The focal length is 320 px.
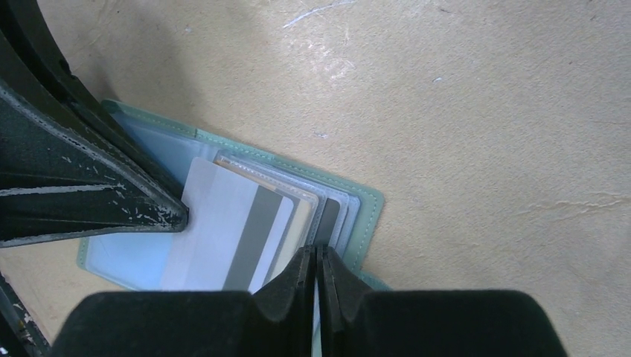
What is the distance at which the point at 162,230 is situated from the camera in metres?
0.16

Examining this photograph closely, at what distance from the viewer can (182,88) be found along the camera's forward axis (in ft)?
0.57

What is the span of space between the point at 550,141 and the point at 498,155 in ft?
0.07

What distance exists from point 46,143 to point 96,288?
12.3cm

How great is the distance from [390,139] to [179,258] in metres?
0.12

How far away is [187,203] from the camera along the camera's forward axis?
0.16m

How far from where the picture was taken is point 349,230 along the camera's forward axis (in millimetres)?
160

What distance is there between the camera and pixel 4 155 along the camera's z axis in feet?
0.39

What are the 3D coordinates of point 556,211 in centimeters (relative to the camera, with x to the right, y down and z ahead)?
(10.2, 1.3, 13.9)

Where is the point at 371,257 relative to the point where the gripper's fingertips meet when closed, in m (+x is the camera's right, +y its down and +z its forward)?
(0.027, 0.002, 0.014)

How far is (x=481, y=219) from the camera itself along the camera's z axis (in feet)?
0.48

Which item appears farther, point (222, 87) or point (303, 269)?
point (222, 87)

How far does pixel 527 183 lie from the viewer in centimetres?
14.1

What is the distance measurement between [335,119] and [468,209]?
7.5 cm

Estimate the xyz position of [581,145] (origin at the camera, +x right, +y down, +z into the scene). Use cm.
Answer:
(11.0, -1.5, 13.4)

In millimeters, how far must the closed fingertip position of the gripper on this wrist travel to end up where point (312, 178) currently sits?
41

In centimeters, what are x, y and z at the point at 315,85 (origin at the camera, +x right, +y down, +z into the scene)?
(-0.3, -4.7, 15.7)

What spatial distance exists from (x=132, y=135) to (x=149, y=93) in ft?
0.09

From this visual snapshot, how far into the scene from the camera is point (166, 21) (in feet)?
0.56

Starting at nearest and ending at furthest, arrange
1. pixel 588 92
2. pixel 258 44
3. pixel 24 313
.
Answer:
pixel 588 92 < pixel 258 44 < pixel 24 313

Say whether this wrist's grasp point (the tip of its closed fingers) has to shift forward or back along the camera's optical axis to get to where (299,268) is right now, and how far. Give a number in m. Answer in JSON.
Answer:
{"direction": "back", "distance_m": 0.039}

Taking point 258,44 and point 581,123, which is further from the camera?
point 258,44

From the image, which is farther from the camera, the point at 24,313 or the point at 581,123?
the point at 24,313

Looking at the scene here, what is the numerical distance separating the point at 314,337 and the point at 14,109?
128 millimetres

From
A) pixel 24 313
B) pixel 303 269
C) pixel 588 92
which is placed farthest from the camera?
pixel 24 313

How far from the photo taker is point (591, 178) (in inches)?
5.30

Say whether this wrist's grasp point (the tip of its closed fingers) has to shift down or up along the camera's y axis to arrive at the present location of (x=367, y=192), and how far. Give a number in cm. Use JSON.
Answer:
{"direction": "up", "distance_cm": 3.1}
